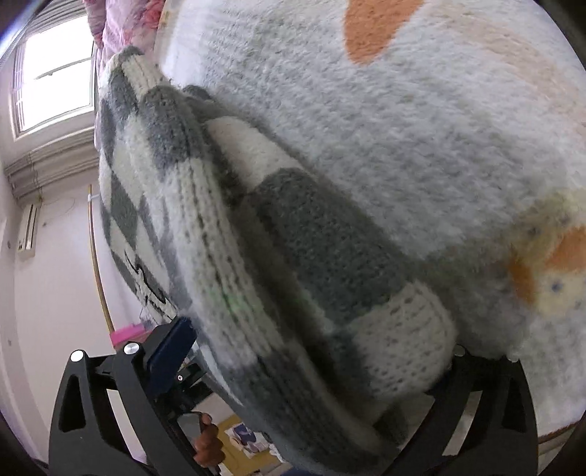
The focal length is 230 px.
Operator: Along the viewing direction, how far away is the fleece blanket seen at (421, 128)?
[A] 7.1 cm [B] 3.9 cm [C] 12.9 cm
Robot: A
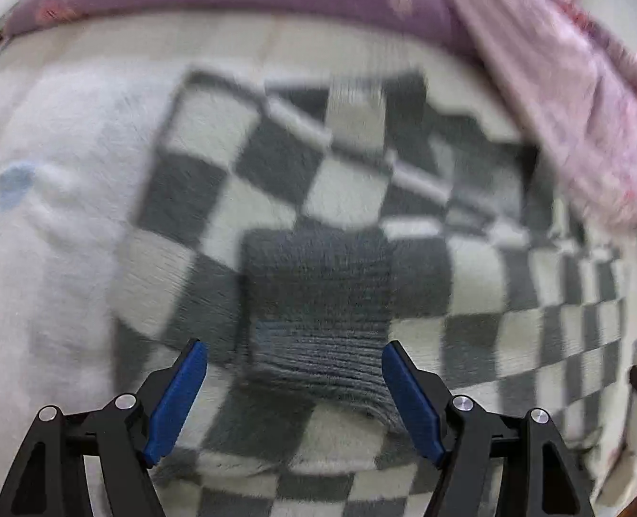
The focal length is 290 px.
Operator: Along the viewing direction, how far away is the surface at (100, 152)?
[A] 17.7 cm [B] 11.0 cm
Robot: A
